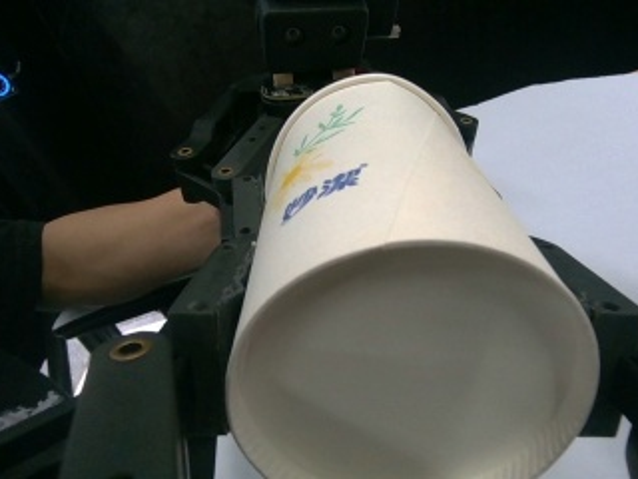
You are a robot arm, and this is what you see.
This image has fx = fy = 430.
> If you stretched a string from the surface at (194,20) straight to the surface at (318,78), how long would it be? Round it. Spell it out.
Ninety-four centimetres
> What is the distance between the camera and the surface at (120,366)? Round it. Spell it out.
Six centimetres
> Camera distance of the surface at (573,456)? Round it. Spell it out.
Eighteen centimetres
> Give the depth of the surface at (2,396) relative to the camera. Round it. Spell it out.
Thirty-five centimetres
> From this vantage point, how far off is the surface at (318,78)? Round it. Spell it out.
Eighteen centimetres
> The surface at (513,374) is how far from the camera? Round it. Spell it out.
Seven centimetres
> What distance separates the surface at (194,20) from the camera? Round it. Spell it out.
Ninety-seven centimetres
